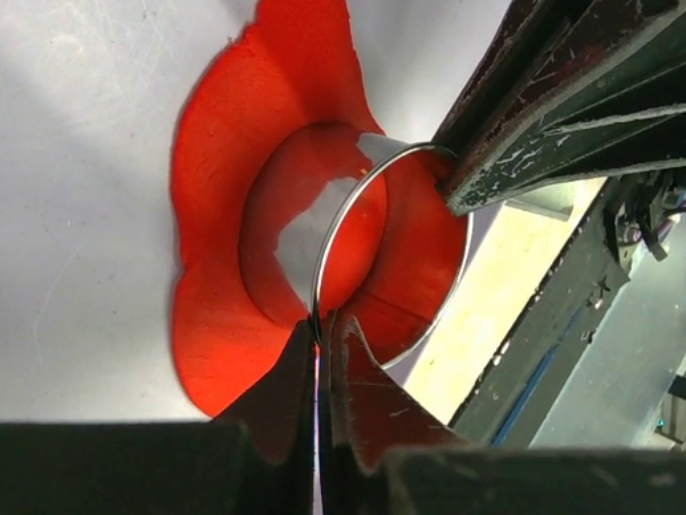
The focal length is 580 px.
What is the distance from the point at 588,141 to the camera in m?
0.154

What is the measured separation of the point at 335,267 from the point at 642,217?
0.303 meters

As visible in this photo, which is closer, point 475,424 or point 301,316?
point 301,316

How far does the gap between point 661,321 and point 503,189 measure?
21.13 inches

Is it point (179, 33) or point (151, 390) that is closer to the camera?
point (179, 33)

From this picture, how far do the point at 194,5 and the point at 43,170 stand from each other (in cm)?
5.0

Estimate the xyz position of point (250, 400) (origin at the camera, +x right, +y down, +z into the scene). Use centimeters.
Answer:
(-1.5, 2.3, 9.2)

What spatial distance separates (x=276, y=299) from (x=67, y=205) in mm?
61

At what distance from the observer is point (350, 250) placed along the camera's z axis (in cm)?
19.0

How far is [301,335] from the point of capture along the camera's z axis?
0.131 metres

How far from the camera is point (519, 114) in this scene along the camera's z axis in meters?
0.138

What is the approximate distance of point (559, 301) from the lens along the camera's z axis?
0.374 meters

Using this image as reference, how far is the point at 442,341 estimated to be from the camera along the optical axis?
28.0cm

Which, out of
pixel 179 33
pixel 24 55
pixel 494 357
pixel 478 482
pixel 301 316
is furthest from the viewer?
pixel 494 357

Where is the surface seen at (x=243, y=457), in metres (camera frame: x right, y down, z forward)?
(-0.006, 0.012, 0.033)

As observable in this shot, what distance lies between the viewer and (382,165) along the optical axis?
0.469 ft

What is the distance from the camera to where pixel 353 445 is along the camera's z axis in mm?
72

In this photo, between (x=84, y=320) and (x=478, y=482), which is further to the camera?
(x=84, y=320)

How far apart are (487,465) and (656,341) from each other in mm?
673

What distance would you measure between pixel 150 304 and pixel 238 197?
37 millimetres

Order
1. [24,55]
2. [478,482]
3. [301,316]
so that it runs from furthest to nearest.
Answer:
[301,316], [24,55], [478,482]

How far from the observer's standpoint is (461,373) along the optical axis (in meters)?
0.306

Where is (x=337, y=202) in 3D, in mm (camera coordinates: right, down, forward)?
(-1, -13, 140)
